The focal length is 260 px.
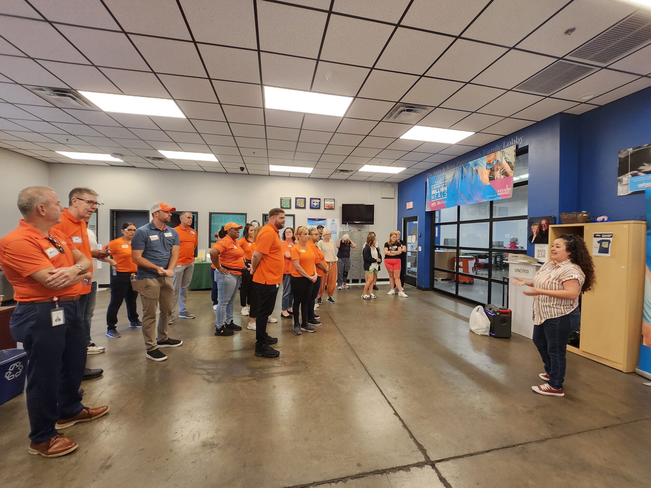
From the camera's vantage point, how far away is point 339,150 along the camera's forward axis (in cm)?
571

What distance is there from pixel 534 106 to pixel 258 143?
4631mm

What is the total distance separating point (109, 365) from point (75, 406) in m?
1.03

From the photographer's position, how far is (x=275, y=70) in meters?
2.96

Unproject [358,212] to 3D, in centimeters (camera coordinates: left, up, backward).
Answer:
(-108, 105, -855)

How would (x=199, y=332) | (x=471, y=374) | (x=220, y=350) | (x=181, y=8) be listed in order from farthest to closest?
(x=199, y=332) > (x=220, y=350) > (x=471, y=374) > (x=181, y=8)

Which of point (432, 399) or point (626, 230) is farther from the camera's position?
point (626, 230)

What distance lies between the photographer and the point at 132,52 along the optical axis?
2.71m

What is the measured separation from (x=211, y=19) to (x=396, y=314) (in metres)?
4.80

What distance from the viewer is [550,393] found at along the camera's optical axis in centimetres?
236

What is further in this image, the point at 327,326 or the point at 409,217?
the point at 409,217

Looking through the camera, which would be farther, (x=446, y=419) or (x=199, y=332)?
(x=199, y=332)

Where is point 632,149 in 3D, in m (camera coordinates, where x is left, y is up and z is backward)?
(-3.80, 1.18, -3.22)

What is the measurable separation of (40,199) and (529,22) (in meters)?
3.91

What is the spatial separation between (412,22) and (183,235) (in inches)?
159

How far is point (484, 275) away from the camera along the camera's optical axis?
7.96m

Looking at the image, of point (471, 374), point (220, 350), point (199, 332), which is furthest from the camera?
point (199, 332)

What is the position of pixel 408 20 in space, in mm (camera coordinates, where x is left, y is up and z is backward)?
(-723, 1948, -2266)

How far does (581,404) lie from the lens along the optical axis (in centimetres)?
225

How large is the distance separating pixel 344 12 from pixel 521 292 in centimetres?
427

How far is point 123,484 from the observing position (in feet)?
4.76

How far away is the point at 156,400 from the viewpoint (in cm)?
222

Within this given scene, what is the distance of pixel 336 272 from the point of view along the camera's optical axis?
561cm
